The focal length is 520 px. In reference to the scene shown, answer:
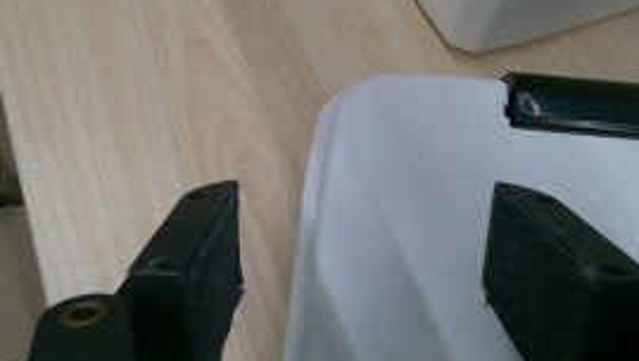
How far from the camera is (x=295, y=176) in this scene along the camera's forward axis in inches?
6.88

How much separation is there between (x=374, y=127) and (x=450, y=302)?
58 millimetres

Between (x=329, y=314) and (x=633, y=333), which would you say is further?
(x=329, y=314)

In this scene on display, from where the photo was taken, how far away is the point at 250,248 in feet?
0.542

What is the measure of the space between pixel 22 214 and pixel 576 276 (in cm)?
29.3

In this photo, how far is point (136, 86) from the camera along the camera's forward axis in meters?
0.186

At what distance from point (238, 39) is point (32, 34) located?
7.9 cm

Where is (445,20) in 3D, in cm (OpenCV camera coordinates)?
(4.5, -5.8, 18.6)

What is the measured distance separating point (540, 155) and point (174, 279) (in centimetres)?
11.8

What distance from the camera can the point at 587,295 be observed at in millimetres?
70

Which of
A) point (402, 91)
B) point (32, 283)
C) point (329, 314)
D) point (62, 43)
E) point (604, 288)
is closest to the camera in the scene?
point (604, 288)

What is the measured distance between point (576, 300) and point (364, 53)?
14.0cm

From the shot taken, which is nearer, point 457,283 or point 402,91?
point 457,283

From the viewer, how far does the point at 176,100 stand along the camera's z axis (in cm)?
18.5

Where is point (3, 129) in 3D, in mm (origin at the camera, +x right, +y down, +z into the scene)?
(-191, -31, 307)

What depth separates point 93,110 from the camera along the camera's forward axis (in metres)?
0.182

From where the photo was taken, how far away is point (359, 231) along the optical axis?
14.2 centimetres

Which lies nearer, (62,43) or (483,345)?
(483,345)

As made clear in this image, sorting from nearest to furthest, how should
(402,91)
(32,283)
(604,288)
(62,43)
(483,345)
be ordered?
1. (604,288)
2. (483,345)
3. (402,91)
4. (62,43)
5. (32,283)

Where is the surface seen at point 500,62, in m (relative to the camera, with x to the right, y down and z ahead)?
(0.068, -0.044, 0.195)

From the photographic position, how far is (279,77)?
0.190m

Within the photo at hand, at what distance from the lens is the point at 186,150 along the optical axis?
177 mm

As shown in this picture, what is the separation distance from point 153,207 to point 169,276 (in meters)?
0.105
